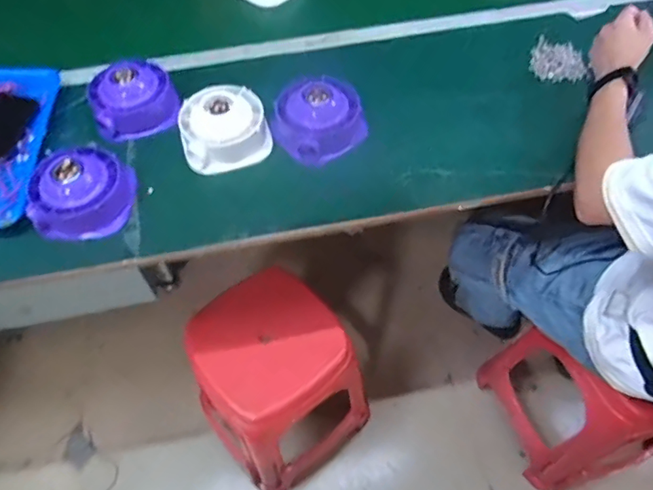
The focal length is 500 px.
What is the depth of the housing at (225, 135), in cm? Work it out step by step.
Edge pixels: (180, 139), (265, 117)
Physical size ~ 13.7 cm
Size in pixels = sqrt((265 - 180)**2 + (139 - 117)**2) = 88 px
Distance = focal length * physical size / size in pixels = 500 * 13.7 / 88 = 77.8 cm
